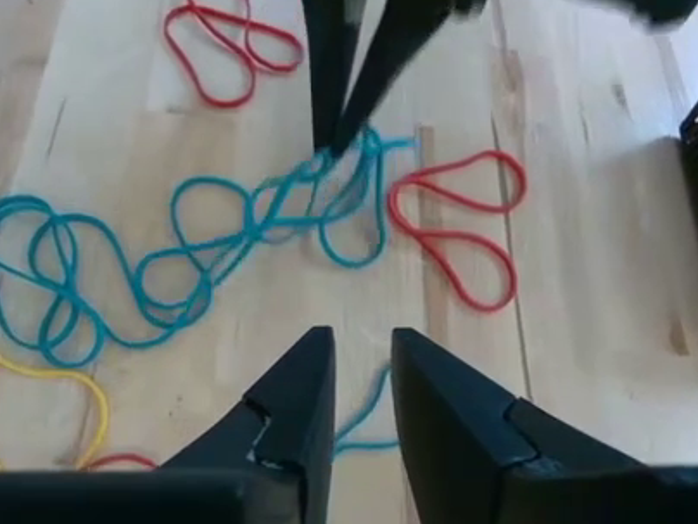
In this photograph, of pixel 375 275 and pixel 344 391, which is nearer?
pixel 344 391

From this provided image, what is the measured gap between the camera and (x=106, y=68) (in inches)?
10.11

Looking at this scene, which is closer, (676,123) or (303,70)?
(303,70)

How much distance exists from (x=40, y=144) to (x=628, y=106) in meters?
0.309

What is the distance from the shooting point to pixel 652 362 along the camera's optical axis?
264 millimetres

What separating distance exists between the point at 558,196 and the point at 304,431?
0.843 feet

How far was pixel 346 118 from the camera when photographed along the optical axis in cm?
21.2

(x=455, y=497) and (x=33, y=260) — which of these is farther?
(x=33, y=260)

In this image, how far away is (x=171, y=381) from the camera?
210 millimetres

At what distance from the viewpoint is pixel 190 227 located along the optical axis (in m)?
0.236

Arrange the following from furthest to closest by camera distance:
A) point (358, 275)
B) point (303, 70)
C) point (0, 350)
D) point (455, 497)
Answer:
point (303, 70)
point (358, 275)
point (0, 350)
point (455, 497)

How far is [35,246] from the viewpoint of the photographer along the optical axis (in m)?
0.216

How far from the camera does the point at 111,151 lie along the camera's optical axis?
0.241 metres

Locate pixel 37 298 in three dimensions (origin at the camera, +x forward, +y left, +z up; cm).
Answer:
(21.0, 11.9, -1.4)

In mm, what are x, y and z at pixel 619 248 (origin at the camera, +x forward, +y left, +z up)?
(287, -134, 7)

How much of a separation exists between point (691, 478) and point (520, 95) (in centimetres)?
30.2

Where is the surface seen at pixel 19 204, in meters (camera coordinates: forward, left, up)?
(0.221, 0.133, 0.023)

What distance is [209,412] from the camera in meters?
0.209

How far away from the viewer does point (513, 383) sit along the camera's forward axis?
244 millimetres

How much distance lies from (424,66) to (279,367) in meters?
0.256

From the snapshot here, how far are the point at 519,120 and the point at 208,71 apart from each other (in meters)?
0.163

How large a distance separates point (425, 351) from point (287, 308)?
0.470 feet

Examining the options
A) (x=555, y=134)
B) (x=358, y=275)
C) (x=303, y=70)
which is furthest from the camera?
(x=555, y=134)
